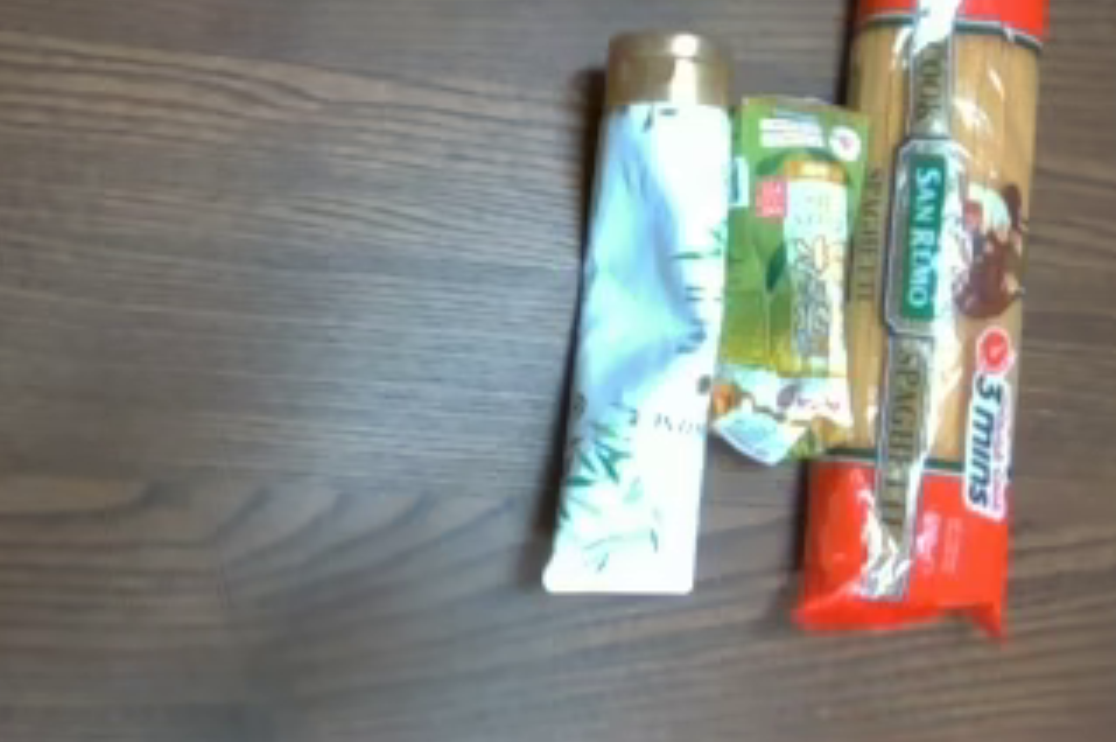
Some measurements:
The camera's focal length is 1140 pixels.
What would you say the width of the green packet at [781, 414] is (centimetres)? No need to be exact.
roughly 4cm

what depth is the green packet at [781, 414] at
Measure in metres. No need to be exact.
I'd say 0.43m.

